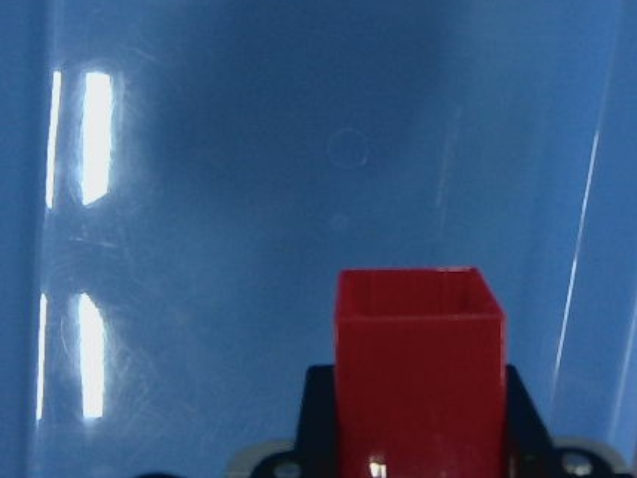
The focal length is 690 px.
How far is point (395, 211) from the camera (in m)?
0.270
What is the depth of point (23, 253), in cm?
23.3
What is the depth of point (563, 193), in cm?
28.7
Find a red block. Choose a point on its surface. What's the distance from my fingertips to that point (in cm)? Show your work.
Where the fingertips would meet: at (410, 407), depth ≈ 16.0 cm
Red block: at (416, 371), depth ≈ 12.9 cm
Ahead = object depth - fingertip depth = 12.9 - 16.0 = -3.1 cm
Right of the fingertips ≈ -0.1 cm
Down from the fingertips ≈ -1.8 cm
Straight-line distance = sqrt(ahead^2 + right^2 + down^2) = sqrt((-3.1)^2 + (-0.1)^2 + (-1.8)^2) = 3.6 cm
